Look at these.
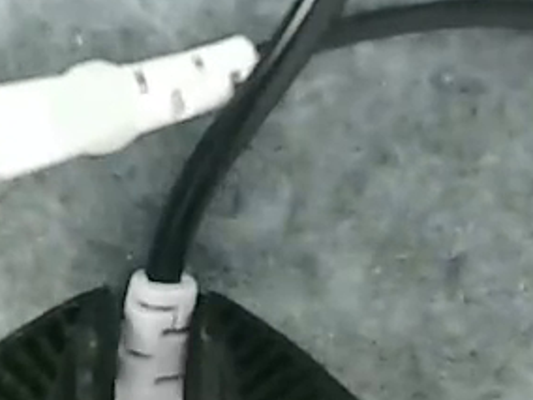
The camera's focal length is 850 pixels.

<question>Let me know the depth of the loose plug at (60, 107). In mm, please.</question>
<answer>92 millimeters.</answer>
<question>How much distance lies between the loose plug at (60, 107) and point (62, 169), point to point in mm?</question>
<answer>20 millimeters.</answer>
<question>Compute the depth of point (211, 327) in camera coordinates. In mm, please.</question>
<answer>114 millimeters.</answer>
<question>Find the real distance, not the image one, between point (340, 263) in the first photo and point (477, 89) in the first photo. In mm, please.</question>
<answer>30 millimeters.</answer>
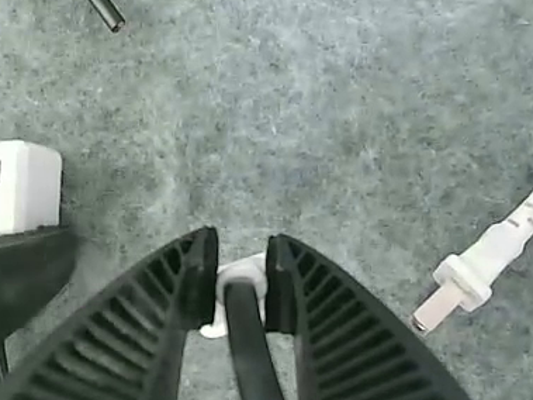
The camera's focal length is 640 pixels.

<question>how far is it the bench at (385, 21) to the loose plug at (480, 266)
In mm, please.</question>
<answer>78 millimeters.</answer>
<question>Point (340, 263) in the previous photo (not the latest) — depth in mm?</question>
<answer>124 millimeters.</answer>
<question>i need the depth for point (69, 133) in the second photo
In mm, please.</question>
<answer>203 millimeters.</answer>
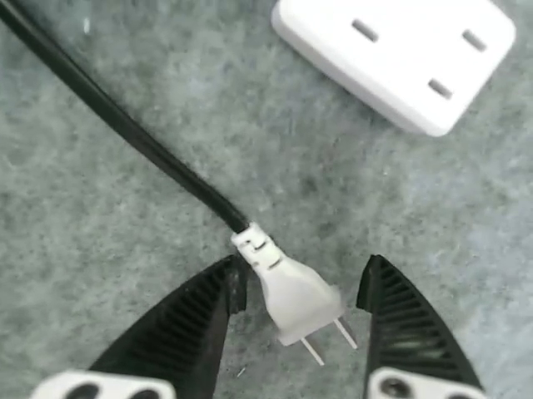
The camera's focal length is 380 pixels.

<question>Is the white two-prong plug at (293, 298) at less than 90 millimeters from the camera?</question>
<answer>No.</answer>
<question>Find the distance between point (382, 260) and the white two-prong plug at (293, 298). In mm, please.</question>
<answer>30 millimeters.</answer>
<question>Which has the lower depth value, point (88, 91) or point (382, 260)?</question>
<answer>Point (88, 91).</answer>
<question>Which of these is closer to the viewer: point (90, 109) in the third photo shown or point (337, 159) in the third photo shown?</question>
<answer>Point (90, 109) in the third photo shown.</answer>
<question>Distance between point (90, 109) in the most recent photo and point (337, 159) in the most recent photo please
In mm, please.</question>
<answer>70 millimeters.</answer>
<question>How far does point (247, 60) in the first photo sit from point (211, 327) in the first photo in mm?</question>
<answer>36 millimeters.</answer>
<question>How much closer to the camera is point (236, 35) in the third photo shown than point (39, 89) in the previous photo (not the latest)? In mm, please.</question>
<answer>110 millimeters.</answer>
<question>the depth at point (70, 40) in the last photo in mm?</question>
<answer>87 millimeters.</answer>
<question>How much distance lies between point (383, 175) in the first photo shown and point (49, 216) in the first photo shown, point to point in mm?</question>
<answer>46 millimeters.</answer>
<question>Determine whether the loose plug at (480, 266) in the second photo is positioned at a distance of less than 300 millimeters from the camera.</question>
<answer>Yes.</answer>
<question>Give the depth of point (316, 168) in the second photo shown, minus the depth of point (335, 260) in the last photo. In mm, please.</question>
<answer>61 millimeters.</answer>
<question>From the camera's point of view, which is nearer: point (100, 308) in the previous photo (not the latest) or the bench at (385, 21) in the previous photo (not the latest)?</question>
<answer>Point (100, 308) in the previous photo (not the latest).</answer>
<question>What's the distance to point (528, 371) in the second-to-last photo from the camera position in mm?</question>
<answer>187 millimeters.</answer>
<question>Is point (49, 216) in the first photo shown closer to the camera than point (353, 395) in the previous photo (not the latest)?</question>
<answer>No.</answer>
